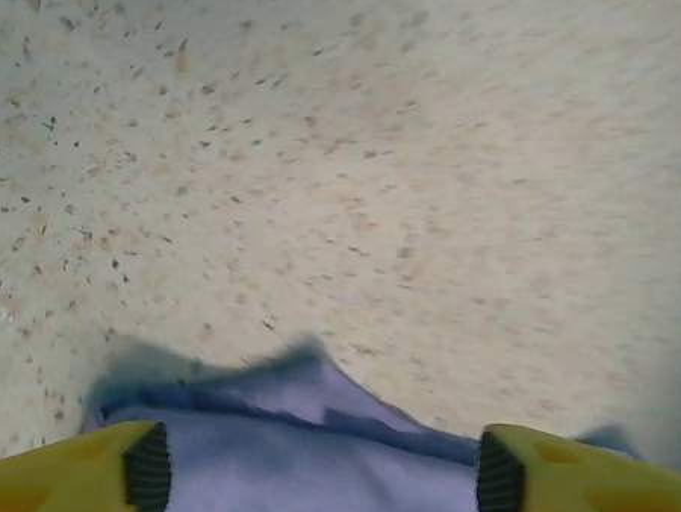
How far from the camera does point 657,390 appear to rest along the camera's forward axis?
31.6cm

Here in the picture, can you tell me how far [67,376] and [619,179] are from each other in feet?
0.801

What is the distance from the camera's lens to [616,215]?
10.94 inches

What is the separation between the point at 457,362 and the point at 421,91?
0.350ft

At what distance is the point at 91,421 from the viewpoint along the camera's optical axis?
0.555ft

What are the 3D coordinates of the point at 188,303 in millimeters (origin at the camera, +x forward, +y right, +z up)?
(179, -47, -15)

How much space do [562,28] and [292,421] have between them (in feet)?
0.621

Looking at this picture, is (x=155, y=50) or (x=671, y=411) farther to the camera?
(x=671, y=411)

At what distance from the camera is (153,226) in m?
0.170

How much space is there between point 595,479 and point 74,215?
140 mm

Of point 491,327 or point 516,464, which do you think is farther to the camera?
point 491,327

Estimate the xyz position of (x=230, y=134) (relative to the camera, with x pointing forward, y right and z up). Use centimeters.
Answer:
(17.8, -3.4, 3.7)

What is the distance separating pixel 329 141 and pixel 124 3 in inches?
2.93

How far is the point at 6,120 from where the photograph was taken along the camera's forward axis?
0.146m

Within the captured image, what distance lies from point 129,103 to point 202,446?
10.1 cm

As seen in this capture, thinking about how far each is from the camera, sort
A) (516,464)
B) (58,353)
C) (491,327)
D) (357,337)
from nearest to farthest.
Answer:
1. (516,464)
2. (58,353)
3. (357,337)
4. (491,327)

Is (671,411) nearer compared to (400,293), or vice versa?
(400,293)

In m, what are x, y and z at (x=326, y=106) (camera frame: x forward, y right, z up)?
(0.193, -0.005, 0.049)

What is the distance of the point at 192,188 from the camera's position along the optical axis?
0.572 feet

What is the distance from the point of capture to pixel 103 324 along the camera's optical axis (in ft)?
0.547

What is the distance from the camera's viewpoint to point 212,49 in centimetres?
17.1

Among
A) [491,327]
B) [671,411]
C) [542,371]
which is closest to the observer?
[491,327]

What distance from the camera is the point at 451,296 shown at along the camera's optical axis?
233 mm
